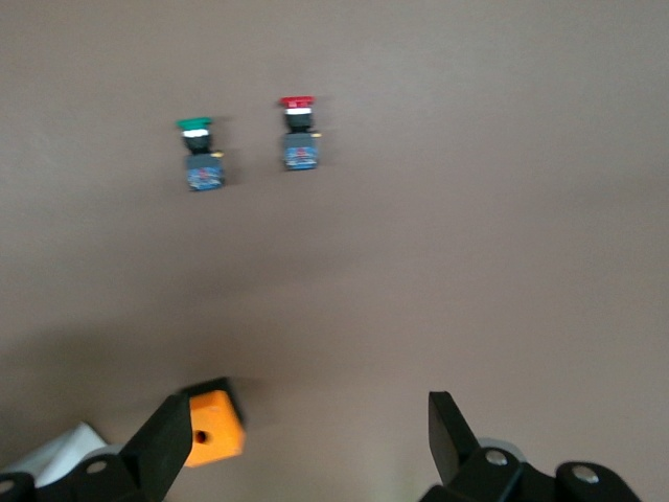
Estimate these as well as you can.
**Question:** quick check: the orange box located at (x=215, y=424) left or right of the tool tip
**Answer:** From what I can see, left.

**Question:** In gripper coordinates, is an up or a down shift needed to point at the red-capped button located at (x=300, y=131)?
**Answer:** The gripper should go up.

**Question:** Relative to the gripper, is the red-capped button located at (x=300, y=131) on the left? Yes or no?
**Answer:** Yes.

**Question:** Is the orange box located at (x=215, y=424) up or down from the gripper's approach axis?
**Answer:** It's down.

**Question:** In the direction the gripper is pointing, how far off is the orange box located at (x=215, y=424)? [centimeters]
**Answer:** It's 31.7 cm.

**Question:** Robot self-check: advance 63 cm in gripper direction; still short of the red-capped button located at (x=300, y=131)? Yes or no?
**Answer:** No.

